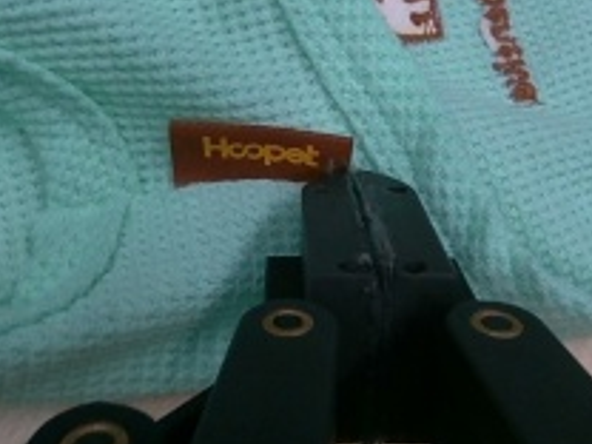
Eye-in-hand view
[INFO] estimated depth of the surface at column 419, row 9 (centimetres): 11
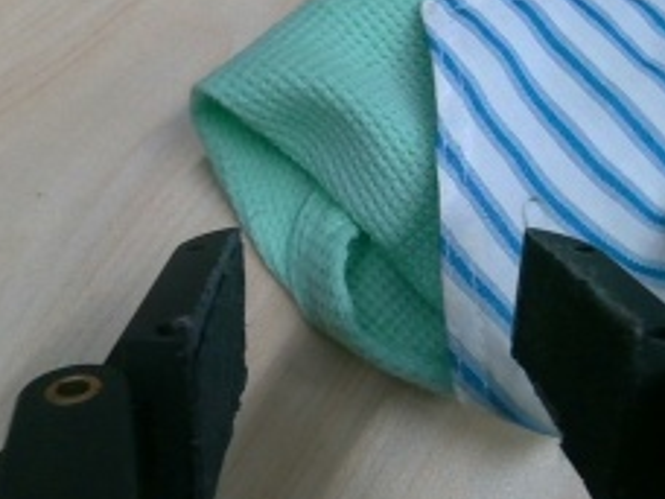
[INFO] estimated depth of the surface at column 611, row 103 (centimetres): 14
